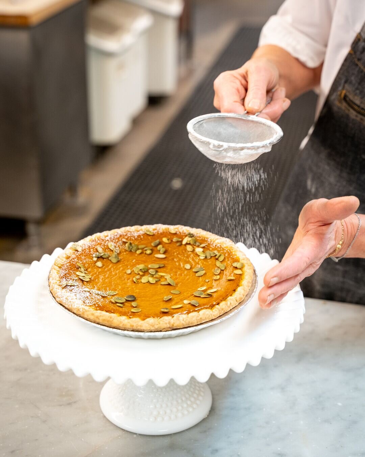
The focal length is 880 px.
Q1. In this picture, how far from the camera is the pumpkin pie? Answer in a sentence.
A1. It's roughly 1040 millimeters from the lens.

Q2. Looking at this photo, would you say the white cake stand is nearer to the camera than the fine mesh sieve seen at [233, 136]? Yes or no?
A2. Yes

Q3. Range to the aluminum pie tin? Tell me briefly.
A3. Approximately 946 millimeters.

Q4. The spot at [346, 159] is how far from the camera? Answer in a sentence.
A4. That's 1254 millimeters.

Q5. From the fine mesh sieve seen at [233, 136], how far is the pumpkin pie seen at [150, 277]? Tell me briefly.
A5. 215 millimeters

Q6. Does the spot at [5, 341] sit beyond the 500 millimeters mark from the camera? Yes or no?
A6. Yes

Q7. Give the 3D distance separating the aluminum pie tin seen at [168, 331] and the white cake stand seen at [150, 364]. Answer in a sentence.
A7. The distance is about 42 millimeters.

